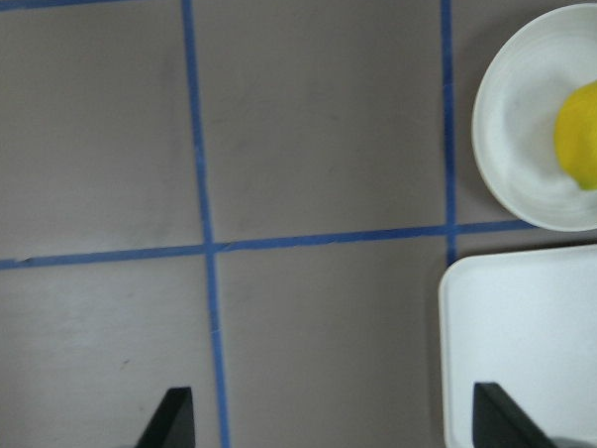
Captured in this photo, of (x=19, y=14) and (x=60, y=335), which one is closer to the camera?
(x=19, y=14)

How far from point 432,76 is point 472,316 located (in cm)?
23.9

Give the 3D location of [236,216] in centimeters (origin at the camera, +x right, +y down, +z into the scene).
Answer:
(-6.1, -0.7, 45.1)

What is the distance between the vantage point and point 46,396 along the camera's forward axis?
473 millimetres

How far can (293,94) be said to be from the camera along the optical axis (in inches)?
17.16

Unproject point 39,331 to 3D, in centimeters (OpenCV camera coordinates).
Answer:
(-26.3, 10.9, 46.4)

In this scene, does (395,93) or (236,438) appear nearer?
(395,93)

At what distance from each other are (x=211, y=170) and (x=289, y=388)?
0.236 meters

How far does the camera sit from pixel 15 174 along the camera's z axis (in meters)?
0.442

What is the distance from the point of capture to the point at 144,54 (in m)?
0.429

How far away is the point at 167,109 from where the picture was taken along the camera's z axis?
1.432 ft

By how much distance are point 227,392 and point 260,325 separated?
0.080 metres

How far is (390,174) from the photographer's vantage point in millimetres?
447

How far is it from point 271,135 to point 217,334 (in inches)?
8.14

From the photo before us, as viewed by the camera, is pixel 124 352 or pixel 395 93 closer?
pixel 395 93

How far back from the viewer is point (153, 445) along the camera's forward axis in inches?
4.44

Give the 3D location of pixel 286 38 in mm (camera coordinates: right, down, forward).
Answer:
(-11, -172, 429)

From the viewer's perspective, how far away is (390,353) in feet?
1.548

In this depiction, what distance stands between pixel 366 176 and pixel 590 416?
34.8 centimetres

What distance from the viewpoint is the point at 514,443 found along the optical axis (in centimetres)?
11.8

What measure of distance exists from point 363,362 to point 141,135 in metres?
0.316
